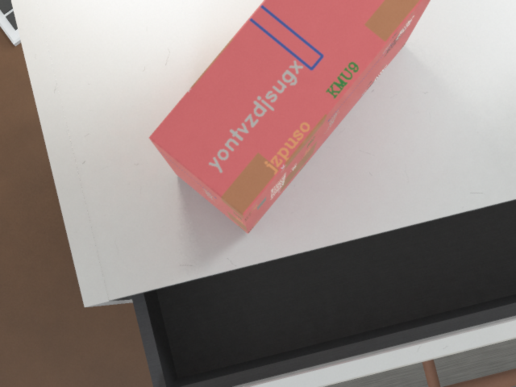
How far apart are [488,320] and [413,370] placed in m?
0.416

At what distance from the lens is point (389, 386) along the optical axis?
4.111ft

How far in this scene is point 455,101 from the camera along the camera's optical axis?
81.4 cm

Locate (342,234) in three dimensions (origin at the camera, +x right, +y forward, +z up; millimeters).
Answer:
(51, 808, -25)

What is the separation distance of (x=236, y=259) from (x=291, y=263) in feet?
0.506

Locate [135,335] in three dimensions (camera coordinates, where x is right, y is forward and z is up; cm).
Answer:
(-11.8, 127.6, -13.7)

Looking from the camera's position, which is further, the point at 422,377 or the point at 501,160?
the point at 422,377

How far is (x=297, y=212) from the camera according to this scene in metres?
0.809

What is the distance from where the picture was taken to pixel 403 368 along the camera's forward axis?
1.254m

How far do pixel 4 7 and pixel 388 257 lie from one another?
52.1 cm

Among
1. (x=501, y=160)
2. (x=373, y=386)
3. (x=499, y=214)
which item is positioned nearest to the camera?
(x=501, y=160)

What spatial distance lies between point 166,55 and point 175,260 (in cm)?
12.6

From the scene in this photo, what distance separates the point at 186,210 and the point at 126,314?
0.487 m

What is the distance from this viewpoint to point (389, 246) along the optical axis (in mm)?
957

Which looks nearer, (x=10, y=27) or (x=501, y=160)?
(x=501, y=160)

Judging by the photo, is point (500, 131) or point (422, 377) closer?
point (500, 131)

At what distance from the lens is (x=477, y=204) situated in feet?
2.655

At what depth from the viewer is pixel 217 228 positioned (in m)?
0.809

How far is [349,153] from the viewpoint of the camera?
2.663 feet

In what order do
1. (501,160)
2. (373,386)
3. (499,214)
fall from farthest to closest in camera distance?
(373,386)
(499,214)
(501,160)

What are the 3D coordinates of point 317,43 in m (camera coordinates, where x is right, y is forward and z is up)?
(0.027, 0.614, 0.069)

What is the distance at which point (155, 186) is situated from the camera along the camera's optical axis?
2.660 ft

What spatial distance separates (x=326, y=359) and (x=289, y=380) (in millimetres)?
37
